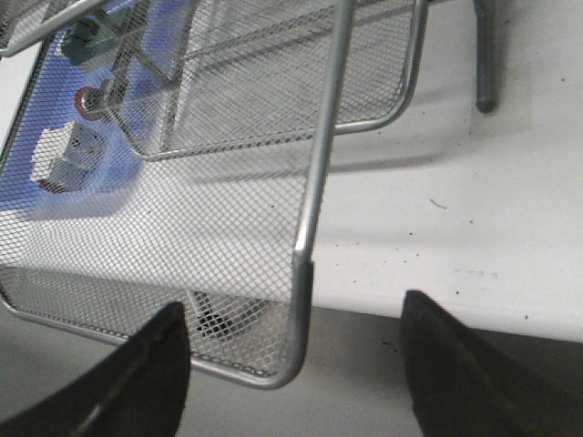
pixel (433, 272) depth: 9.3in.
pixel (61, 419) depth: 2.6in.
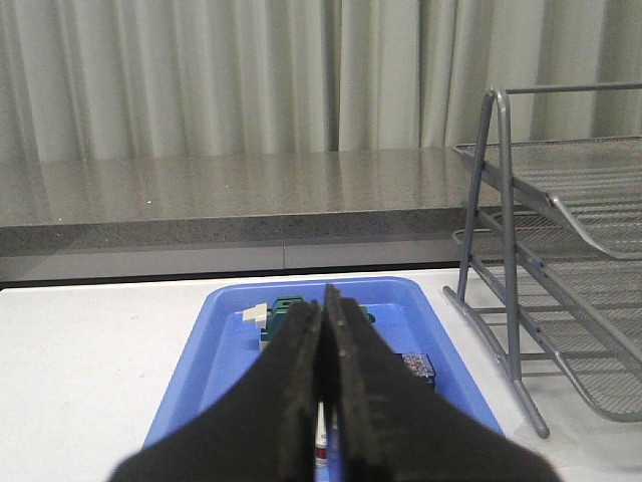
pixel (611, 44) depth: 46.9in.
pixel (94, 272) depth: 28.8in.
